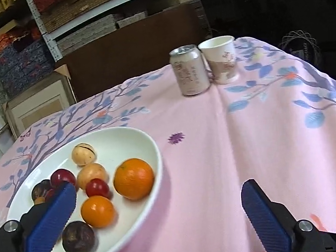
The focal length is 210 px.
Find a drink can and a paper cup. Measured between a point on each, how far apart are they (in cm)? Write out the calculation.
Drink can: pixel (190, 75), depth ≈ 38.6 cm
Paper cup: pixel (221, 58), depth ≈ 36.7 cm
Gap across the image ≈ 6.7 cm
Depth gap = 38.6 − 36.7 = 1.9 cm
Total distance = √(gap across the image² + depth gap²) = √(6.7² + 1.9²) = 7.0 cm
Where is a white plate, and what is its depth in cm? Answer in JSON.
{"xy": [127, 216], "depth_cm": 21.5}
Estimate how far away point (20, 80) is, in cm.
129.0
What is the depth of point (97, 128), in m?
0.445
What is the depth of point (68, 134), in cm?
47.3
